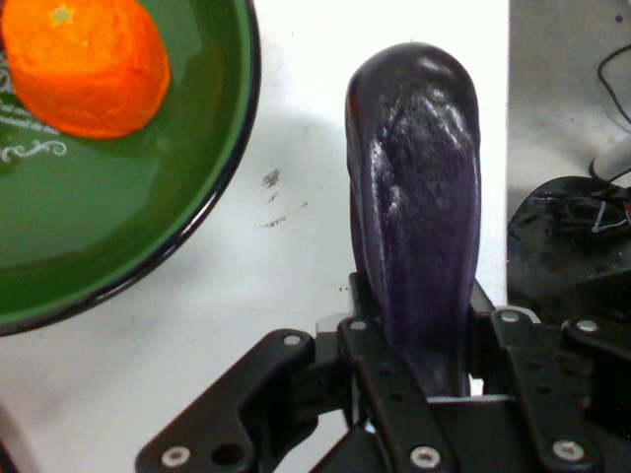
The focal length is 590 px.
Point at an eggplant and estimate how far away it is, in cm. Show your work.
Position in the image: (420, 216)
Edges: (357, 220), (479, 218)
Size in pixels = √((479 - 357)² + (220 - 218)²) = 122 px
Actual size ≈ 3.3 cm
Depth = focal length × actual size / size in pixels = 590 × 3.3 / 122 = 16.0 cm
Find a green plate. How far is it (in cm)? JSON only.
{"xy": [147, 266], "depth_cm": 22.8}
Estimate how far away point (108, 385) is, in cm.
24.1
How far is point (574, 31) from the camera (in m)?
0.906
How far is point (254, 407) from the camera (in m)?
0.122
